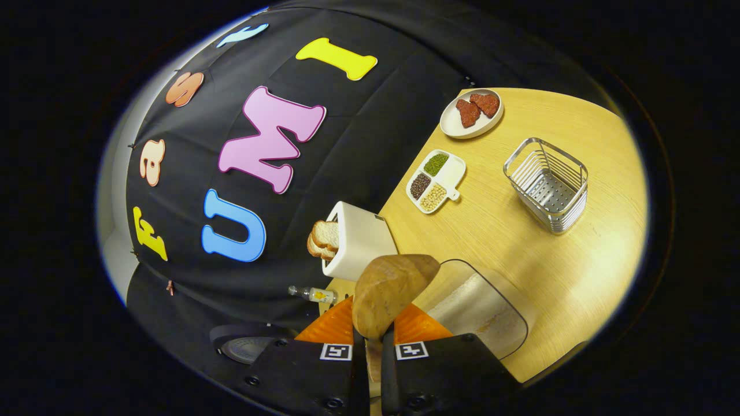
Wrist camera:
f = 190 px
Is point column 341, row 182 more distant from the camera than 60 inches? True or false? false
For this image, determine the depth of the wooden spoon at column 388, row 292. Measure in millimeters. approximately 78 millimeters
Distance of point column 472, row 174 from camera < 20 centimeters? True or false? false
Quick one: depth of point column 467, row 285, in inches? approximately 10 inches
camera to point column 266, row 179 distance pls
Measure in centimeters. approximately 56 centimeters
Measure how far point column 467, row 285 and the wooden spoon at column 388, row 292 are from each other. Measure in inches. approximately 9 inches
